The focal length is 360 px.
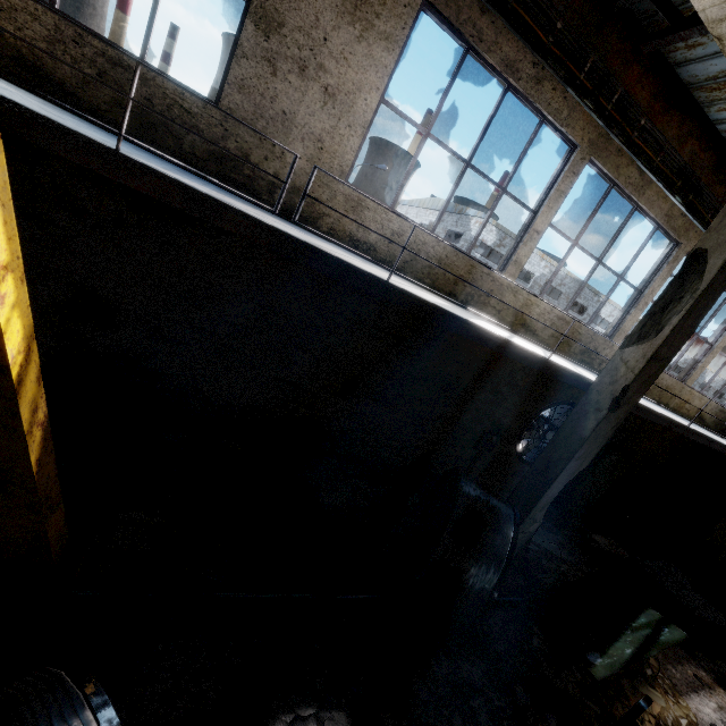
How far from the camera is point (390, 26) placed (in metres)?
5.11

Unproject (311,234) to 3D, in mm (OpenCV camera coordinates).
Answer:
(-804, -2006, 5656)

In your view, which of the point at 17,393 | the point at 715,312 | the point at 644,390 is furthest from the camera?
the point at 715,312

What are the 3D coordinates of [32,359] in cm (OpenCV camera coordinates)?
(-206, -2, 226)

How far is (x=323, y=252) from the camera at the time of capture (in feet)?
12.3

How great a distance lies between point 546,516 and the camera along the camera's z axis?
10281 millimetres

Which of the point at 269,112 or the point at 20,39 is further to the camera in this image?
the point at 269,112

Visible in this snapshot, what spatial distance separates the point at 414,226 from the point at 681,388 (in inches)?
468

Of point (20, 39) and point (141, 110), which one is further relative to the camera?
point (141, 110)

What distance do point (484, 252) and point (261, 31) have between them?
4989 cm

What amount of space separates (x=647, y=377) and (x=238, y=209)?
589cm

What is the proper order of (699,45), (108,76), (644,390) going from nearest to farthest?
(108,76) < (644,390) < (699,45)

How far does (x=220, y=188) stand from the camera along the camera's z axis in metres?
5.14

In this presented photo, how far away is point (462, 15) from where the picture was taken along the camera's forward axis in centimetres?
530

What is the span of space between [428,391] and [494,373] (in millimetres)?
1704

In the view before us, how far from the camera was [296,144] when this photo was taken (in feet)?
17.7

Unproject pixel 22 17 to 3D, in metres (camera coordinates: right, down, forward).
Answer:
(-3.84, -3.90, 4.09)

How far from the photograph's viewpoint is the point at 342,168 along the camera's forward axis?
5.72m

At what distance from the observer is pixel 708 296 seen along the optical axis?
493 cm

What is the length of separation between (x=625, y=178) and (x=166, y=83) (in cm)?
826

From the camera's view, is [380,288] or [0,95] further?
[380,288]

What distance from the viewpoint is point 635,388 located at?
536 centimetres

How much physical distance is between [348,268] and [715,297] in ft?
16.8
